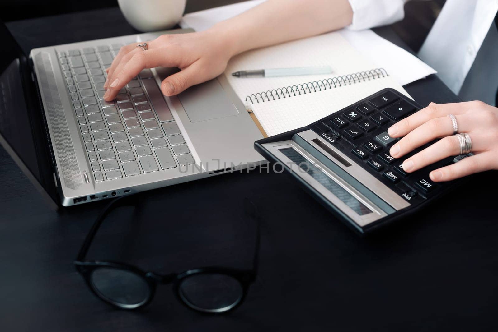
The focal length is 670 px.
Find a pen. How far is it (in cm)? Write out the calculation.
Pixel: (283, 72)
Edge pixels: (231, 74), (331, 70)
Size in the image = √((331 − 231)² + (74 − 70)²) = 100 px
Physical size ≈ 12.2 cm
Depth = focal length × physical size ÷ size in the image = 670 × 12.2 ÷ 100 = 81.7 cm
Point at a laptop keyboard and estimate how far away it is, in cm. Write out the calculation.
Pixel: (122, 118)
Edge pixels: (68, 50), (163, 171)
Size in the image = √((163 − 68)² + (171 − 50)²) = 154 px
Physical size ≈ 16.9 cm
Depth = focal length × physical size ÷ size in the image = 670 × 16.9 ÷ 154 = 73.5 cm
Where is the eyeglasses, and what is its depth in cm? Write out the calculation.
Pixel: (185, 283)
Edge pixels: (77, 269), (250, 283)
Size in the image = √((250 − 77)² + (283 − 269)²) = 174 px
Physical size ≈ 15.3 cm
Depth = focal length × physical size ÷ size in the image = 670 × 15.3 ÷ 174 = 58.9 cm
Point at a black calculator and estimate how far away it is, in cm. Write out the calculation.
Pixel: (357, 163)
Edge pixels: (257, 140), (450, 188)
Size in the image = √((450 − 257)² + (188 − 140)²) = 199 px
Physical size ≈ 20.0 cm
Depth = focal length × physical size ÷ size in the image = 670 × 20.0 ÷ 199 = 67.3 cm
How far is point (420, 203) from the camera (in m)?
0.648
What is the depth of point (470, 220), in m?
0.669
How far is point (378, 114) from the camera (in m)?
0.723
